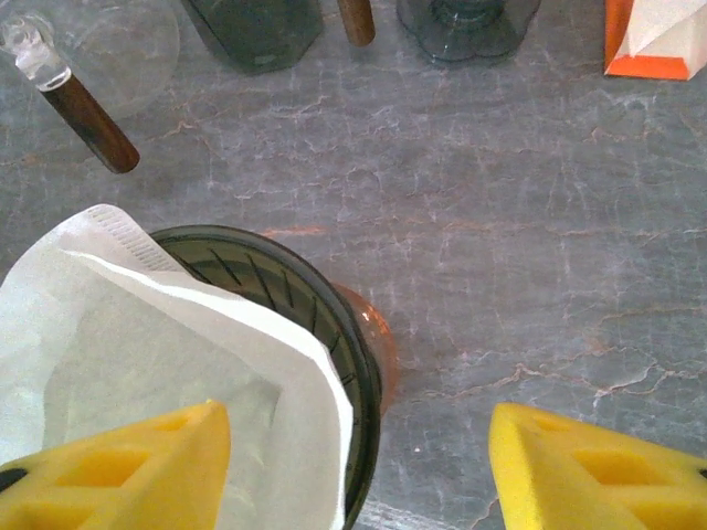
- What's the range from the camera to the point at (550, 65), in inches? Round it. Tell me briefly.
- Along the camera's viewing axis, the point at (550, 65) is 12 in out.
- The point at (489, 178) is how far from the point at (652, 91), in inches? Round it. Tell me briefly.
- distance from the point at (652, 91) to the point at (489, 178) is roughly 5 in
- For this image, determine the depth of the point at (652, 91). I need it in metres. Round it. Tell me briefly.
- From the lens, the point at (652, 91) is about 0.28 m away.
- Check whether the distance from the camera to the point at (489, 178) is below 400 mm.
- Yes
